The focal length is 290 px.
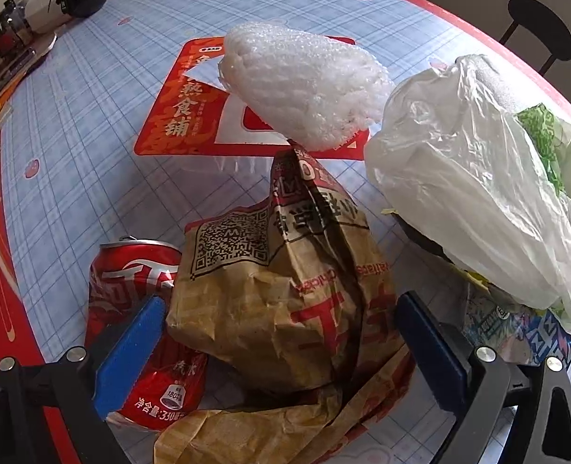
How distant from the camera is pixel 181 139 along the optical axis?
0.16 metres

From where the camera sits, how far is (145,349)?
0.09 meters

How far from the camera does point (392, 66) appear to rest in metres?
0.24

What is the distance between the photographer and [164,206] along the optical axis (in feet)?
0.64

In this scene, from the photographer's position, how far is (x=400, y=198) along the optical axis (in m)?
0.10

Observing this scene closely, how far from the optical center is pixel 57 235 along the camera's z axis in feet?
0.62

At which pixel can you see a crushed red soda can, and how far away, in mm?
(120, 288), 123 mm

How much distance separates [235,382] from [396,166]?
5.60 inches

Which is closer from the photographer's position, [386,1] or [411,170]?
[411,170]

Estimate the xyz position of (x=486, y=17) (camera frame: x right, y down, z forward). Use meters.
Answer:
(0.791, -0.801, 0.656)

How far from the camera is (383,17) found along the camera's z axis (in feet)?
0.92

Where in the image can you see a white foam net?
[303,84]

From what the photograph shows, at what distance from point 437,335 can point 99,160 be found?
273mm

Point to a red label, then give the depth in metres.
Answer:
[181, 107], 0.166 metres

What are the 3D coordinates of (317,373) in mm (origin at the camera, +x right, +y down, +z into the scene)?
(13, 56, 104)

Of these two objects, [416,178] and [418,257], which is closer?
[416,178]

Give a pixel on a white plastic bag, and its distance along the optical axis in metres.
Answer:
(480,200), 0.083 metres

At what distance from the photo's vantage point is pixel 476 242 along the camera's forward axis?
8.5cm

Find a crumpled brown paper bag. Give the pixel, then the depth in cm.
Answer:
[279, 299], 10.0 cm

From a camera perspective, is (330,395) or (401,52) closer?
(330,395)

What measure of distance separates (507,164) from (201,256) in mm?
130

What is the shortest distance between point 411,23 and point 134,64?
35.5 cm

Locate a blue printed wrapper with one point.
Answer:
(518,327)
